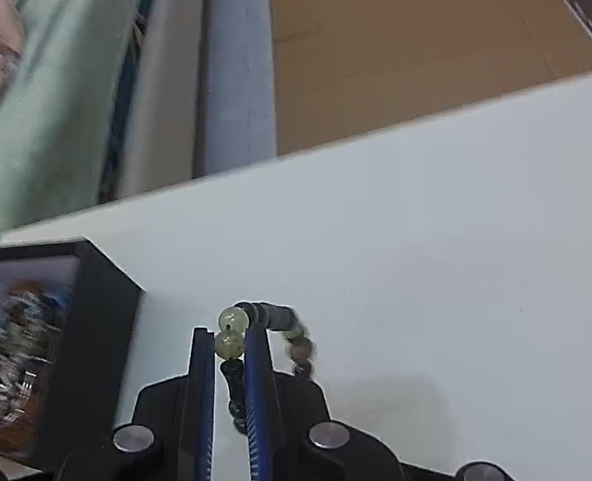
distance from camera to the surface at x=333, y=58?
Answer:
103.6 centimeters.
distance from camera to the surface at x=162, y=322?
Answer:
27.3 centimeters.
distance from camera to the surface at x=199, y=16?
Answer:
106.9 centimeters.
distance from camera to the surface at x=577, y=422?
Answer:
18.3 centimeters.
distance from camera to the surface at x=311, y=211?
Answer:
28.3 centimeters.
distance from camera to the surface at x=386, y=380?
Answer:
22.2 centimeters.
